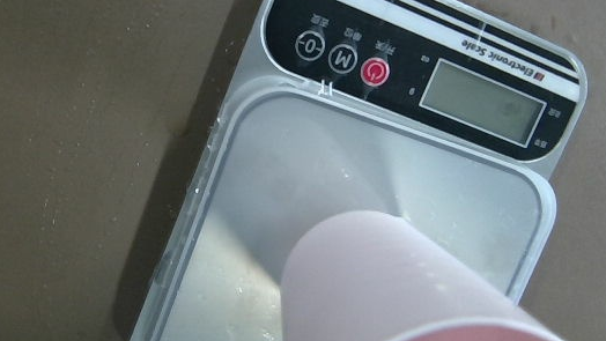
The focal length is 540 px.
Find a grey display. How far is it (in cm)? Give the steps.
Position in the image: (481, 103)
Opposite edges: (472, 126), (492, 80)
Size in the image = sqrt((492 - 472)**2 + (126 - 80)**2) = 50 px
True size ~ 2.1 cm
Depth = focal length * true size / size in the image = 540 * 2.1 / 50 = 22.7 cm
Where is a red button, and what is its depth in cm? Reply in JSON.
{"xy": [376, 71], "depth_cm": 21.9}
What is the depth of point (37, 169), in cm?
22.8
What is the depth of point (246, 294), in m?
0.213
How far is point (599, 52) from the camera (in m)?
0.254
